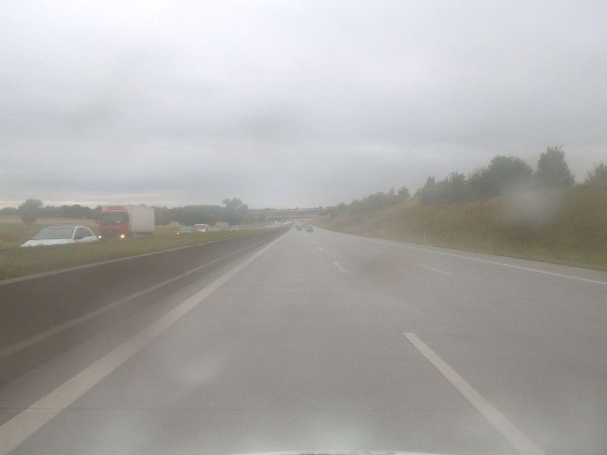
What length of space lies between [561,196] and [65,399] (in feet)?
168

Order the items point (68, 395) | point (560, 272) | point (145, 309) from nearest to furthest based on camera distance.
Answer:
point (68, 395) < point (145, 309) < point (560, 272)

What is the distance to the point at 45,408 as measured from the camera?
201 inches

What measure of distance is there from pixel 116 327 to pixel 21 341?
266 cm

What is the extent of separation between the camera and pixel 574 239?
3528 centimetres

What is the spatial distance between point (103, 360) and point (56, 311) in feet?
3.14

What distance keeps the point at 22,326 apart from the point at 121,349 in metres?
1.45

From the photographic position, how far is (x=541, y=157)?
2926 inches

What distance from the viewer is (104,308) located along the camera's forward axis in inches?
354

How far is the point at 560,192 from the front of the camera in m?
53.5

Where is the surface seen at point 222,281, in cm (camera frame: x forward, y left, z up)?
(1672, 219, -139)

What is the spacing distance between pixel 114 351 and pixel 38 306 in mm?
1074

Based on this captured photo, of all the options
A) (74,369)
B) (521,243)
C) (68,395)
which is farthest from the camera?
(521,243)

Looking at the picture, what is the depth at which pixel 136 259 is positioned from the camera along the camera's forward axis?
11.1m

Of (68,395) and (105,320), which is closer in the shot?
(68,395)

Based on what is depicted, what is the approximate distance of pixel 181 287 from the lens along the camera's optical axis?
14441mm

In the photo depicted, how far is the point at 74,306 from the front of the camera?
779 cm

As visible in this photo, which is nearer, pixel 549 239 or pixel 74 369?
pixel 74 369

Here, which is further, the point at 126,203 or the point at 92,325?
the point at 126,203

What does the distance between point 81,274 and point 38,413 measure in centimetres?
332

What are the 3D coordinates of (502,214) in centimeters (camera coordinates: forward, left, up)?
(5958, -1946, 121)

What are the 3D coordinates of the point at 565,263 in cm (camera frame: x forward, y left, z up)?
(2678, -1153, -151)

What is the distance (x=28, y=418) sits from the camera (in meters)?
4.86
